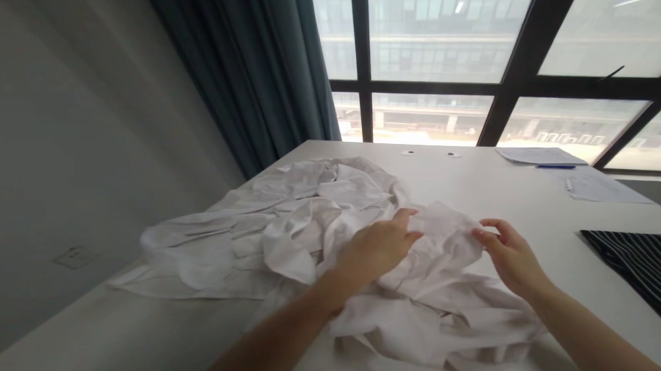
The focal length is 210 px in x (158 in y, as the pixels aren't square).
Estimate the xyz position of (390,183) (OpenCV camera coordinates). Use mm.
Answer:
(181, -9, 617)

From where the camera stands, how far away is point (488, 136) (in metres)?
1.152

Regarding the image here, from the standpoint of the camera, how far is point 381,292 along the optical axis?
254mm

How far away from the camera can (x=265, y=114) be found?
1.355 m

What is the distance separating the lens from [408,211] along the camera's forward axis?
259mm

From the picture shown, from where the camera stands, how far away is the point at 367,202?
0.508 m

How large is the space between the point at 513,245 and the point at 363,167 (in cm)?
51.7

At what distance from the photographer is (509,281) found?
19.0cm

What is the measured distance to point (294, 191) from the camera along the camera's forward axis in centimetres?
63.1

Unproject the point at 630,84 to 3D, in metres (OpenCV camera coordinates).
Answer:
(1.538, -0.723, 0.809)

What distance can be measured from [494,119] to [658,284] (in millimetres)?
1259

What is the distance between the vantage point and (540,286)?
6.37 inches

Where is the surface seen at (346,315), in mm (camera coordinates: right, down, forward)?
(15, 169, 192)

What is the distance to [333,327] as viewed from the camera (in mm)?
181

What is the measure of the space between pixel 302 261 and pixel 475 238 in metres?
0.252
